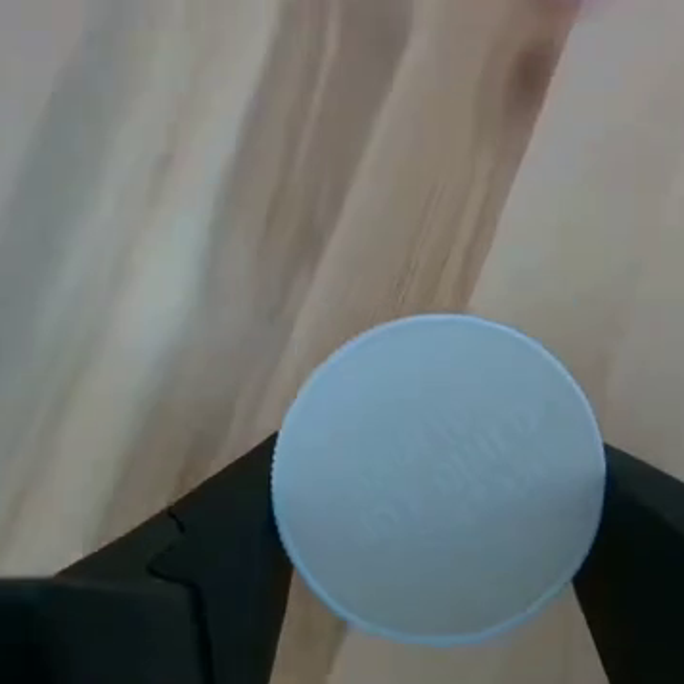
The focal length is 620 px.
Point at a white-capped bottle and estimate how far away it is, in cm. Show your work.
Position in the image: (439, 502)
Edge pixels: (273, 480), (604, 480)
Span in pixels = 604 - 273 = 331 px
True span: about 4.5 cm
Depth = focal length * true span / span in pixels = 620 * 4.5 / 331 = 8.4 cm
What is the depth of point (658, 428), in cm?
18.0
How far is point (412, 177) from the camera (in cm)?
18.3
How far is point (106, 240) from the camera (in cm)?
17.6
